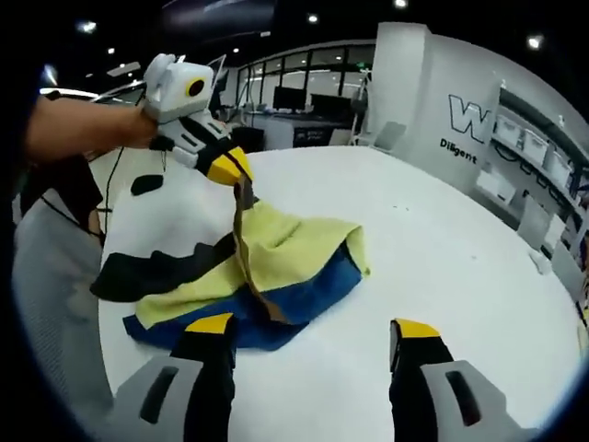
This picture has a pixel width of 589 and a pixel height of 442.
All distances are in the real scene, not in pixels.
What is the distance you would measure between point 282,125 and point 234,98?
450.8 cm

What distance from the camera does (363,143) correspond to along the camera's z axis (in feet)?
7.409

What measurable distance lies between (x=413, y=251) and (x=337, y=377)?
0.801 ft

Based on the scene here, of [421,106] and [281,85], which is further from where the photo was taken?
[281,85]

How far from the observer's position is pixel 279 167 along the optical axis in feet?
1.748

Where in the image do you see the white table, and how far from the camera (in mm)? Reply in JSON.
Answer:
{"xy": [442, 239], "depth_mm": 342}

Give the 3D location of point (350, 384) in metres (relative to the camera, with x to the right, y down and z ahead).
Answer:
(0.041, 0.141, 0.133)

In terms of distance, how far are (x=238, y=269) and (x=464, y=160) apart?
8.647 feet

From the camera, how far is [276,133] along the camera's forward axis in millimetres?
2121

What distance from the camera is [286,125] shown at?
196.9 centimetres

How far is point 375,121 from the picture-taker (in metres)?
2.087

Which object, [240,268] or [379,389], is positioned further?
[240,268]

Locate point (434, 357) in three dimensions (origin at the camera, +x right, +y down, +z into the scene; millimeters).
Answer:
(54, 54, 55)

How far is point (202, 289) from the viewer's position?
16.8cm

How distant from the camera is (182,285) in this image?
6.46 inches

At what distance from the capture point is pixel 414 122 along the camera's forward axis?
73.15 inches

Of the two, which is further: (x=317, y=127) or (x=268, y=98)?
(x=268, y=98)

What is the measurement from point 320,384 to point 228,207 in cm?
31.4
